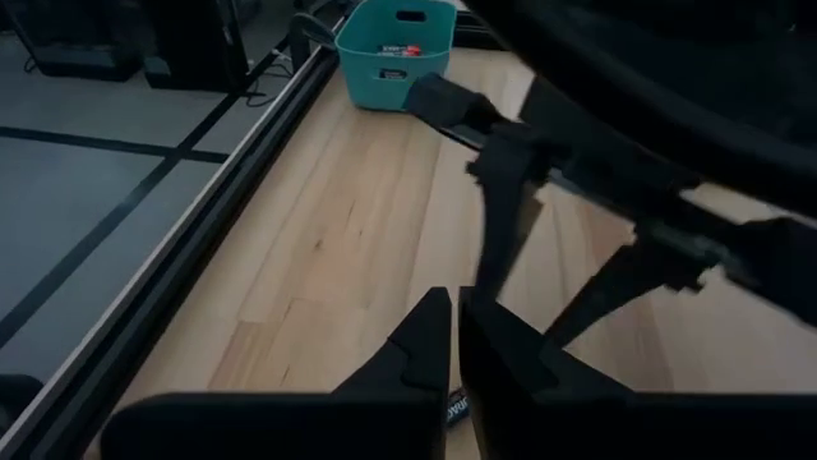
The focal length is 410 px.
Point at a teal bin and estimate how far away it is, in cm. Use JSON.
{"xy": [387, 21], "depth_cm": 47.1}
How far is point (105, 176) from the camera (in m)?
1.644
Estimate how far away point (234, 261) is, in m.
0.267
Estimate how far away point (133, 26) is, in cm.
204.6
